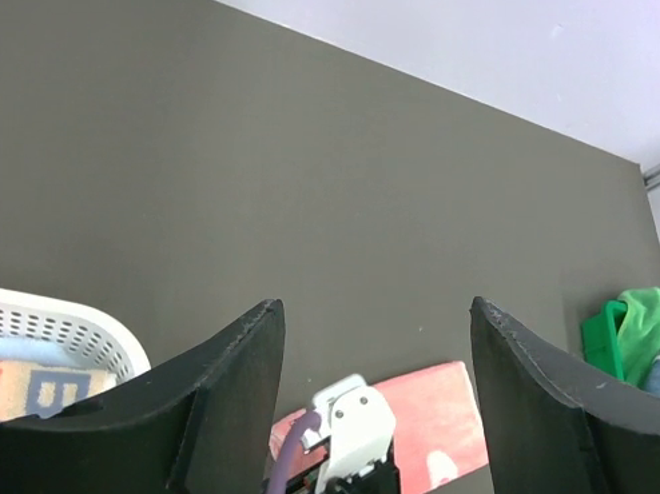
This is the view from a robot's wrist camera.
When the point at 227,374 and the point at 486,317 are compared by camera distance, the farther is the point at 486,317.
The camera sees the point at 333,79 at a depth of 72.4 cm.
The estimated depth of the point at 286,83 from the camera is 68.8 cm.
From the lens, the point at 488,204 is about 75.1 cm away.
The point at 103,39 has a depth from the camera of 60.7 cm.
